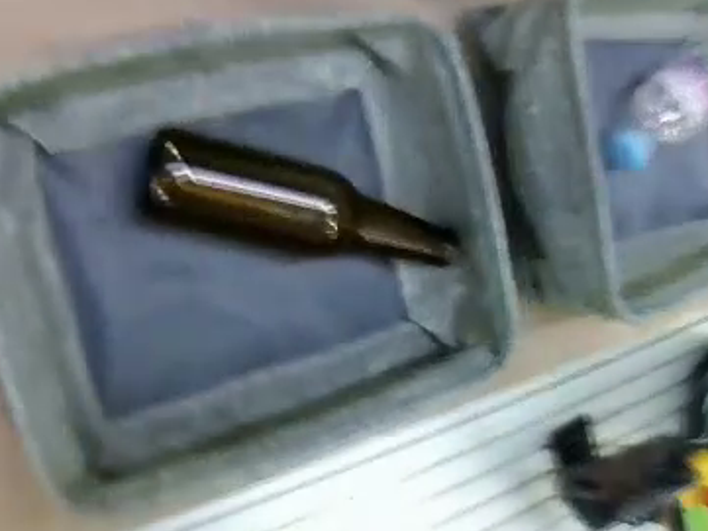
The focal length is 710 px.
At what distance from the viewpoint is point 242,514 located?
1.892 ft

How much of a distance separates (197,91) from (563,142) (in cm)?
22.2

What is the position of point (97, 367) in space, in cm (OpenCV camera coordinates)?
(-15.0, 5.7, 39.4)

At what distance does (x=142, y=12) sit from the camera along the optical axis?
40.6 centimetres

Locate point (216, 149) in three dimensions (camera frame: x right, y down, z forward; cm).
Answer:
(-7.3, -6.3, 37.4)

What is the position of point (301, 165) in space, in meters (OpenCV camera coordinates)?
(-0.029, -0.056, 0.396)

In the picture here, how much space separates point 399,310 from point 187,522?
0.885 feet

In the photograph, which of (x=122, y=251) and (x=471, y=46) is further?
(x=471, y=46)

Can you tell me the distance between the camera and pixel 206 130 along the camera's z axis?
41.6 centimetres

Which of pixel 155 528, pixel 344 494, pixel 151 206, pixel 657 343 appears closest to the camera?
pixel 151 206

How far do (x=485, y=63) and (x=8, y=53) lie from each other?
31.6 cm

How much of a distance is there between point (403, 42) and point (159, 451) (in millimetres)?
288

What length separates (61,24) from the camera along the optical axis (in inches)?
15.26

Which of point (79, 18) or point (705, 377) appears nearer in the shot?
point (79, 18)

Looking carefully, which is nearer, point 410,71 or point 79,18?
point 79,18

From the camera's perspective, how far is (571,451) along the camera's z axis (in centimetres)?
70.0

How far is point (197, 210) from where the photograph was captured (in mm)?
370

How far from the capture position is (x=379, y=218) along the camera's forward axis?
1.369 ft

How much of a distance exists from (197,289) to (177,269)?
1.7 centimetres

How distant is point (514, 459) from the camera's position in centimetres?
67.8

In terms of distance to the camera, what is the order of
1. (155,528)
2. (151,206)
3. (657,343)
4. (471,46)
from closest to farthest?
(151,206) → (471,46) → (155,528) → (657,343)

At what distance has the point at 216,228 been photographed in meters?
0.380

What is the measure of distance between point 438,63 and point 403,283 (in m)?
0.143
